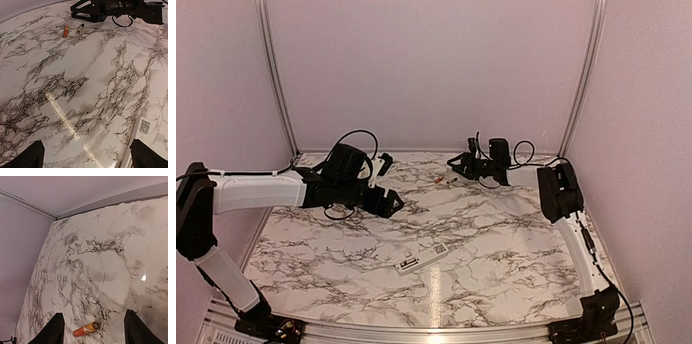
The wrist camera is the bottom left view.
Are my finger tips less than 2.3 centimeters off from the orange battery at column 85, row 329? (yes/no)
No.

